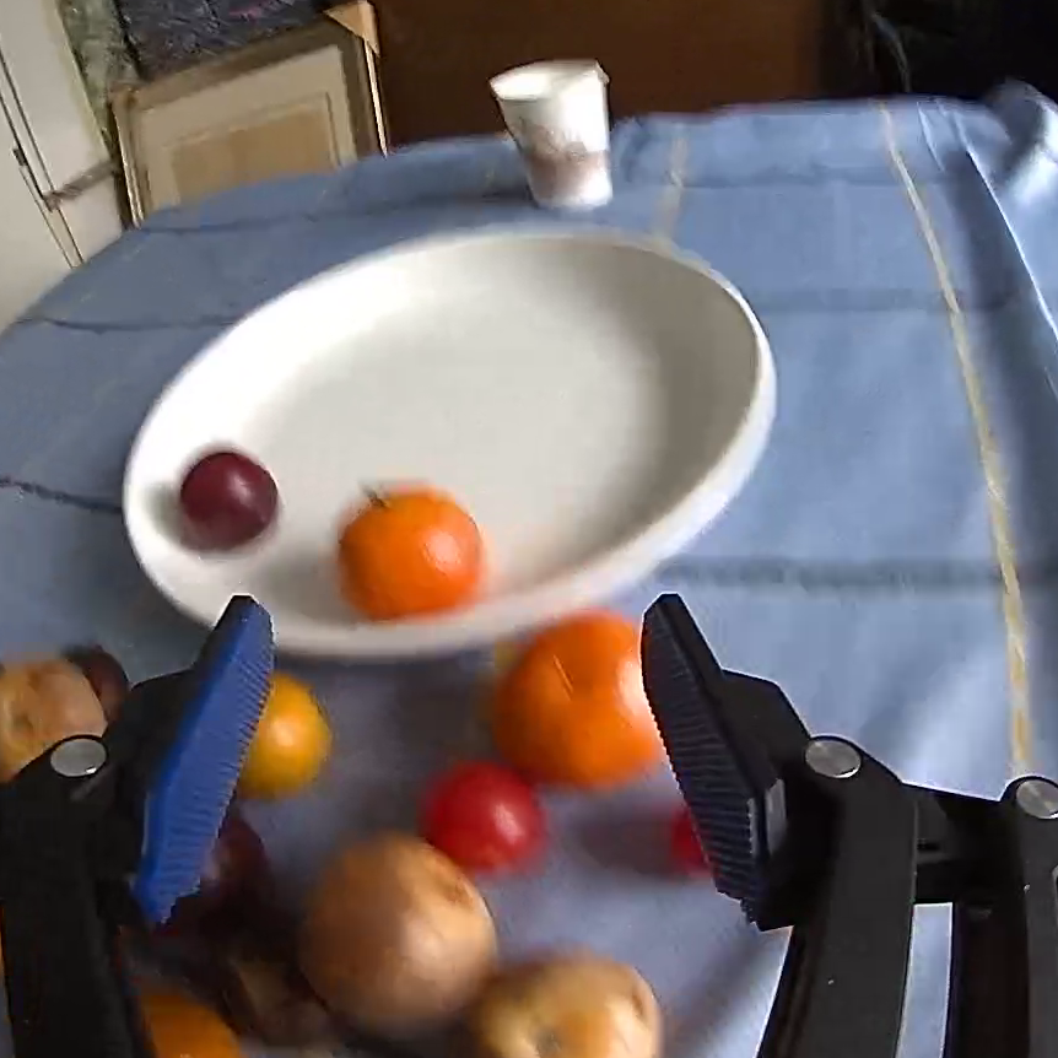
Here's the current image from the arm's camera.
Judging by true size rather than image size, which is smaller: the dark red plum or the paper cup?
=> The dark red plum
What is the depth of the orange at pixel (410, 552) relative to the white plate at pixel (481, 368), as seen from the camera: farther or closer?
=> Closer
The orange at pixel (410, 552) stays where it is. Does the dark red plum need to be moved left or right to reach it?
=> Right
Which horizontal direction in the frame leads the dark red plum to the paper cup?
=> Right
What depth direction, closer to the camera or farther from it, takes the orange at pixel (410, 552) to the paper cup?
=> Farther
Answer up or down. In the frame, which way is the dark red plum from the paper cup?
=> Down
To put the white plate at pixel (481, 368) where the dark red plum is, should it go right or left in the photo?
=> Left
Quick one: in the image, is the orange at pixel (410, 552) down or up from the paper cup?
=> Down
